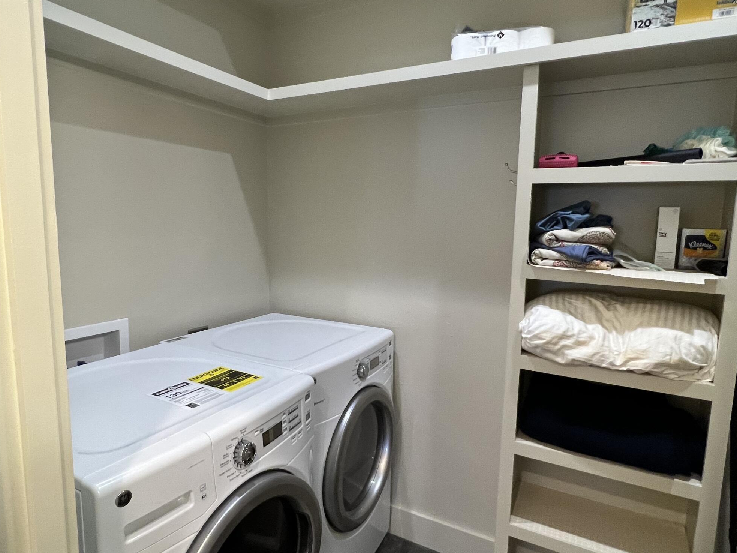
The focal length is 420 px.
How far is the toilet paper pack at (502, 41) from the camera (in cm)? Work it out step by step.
Edges: (451, 46), (554, 33)
Real size ≈ 36.4 cm
Apparent size = sqrt((554 - 451)^2 + (46 - 33)^2) = 104 px
Depth = focal length * real size / apparent size = 420 * 36.4 / 104 = 147.0 cm
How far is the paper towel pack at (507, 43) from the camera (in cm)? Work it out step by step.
Edges: (451, 45), (553, 31)
Real size ≈ 36.3 cm
Apparent size = sqrt((553 - 451)^2 + (45 - 31)^2) = 103 px
Depth = focal length * real size / apparent size = 420 * 36.3 / 103 = 148.0 cm
